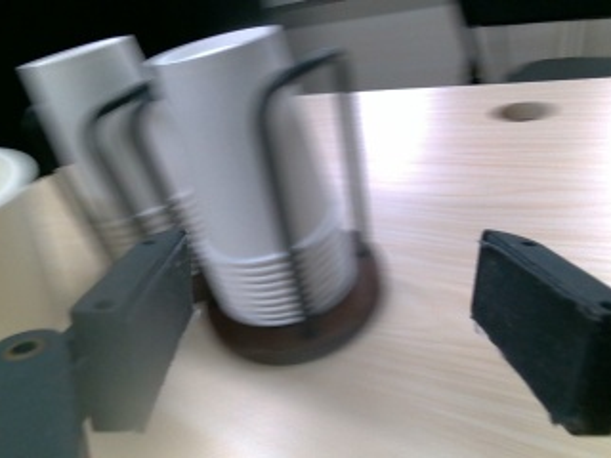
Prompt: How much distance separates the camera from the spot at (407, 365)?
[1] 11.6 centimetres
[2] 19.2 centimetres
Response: 2

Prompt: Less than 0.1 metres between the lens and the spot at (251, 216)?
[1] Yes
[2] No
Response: 2

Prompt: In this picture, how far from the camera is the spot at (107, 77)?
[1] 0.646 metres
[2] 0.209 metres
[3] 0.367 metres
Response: 2

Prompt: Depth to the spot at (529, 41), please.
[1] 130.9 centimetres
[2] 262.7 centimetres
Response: 1

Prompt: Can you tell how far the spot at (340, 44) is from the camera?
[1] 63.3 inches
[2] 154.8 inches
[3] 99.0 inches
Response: 1

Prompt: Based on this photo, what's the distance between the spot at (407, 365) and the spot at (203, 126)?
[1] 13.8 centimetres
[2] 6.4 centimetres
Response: 1

